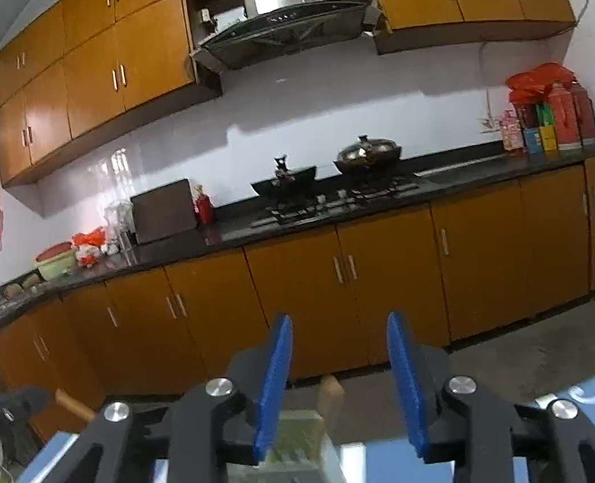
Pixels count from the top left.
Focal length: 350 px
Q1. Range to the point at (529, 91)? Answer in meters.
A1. 1.431 m

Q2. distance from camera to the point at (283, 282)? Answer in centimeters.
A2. 139.7 cm

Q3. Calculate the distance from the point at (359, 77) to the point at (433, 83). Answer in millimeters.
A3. 416 mm

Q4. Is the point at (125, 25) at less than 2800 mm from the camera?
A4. yes

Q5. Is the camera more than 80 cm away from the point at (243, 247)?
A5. yes

